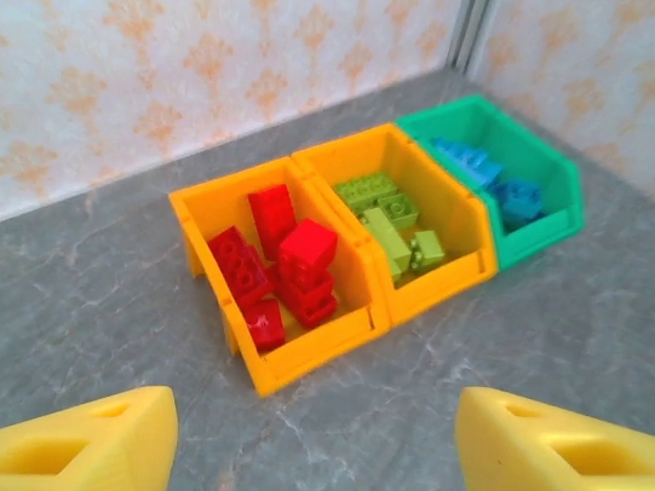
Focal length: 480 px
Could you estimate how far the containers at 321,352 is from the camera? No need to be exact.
37 cm
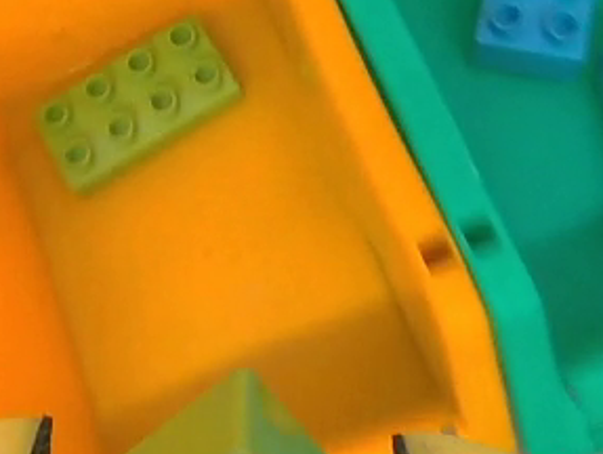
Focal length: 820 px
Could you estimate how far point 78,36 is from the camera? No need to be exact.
25 cm
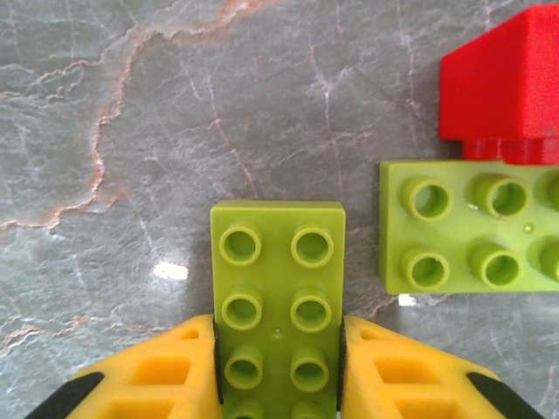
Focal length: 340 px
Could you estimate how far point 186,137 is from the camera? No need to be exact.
9 cm
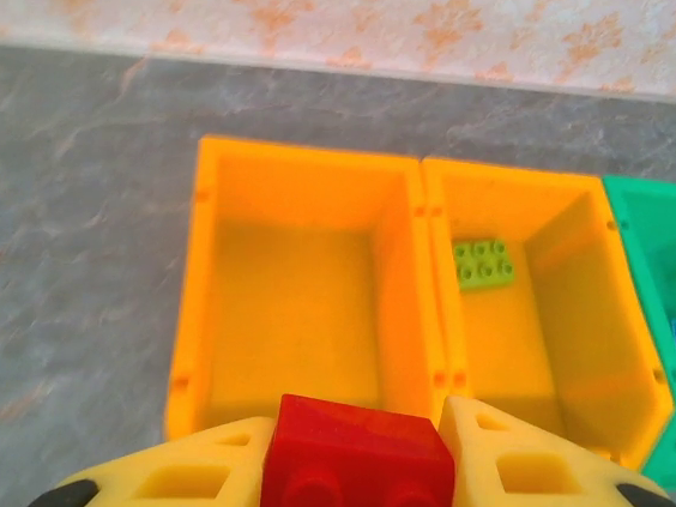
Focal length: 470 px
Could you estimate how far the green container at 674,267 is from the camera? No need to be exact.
36 cm
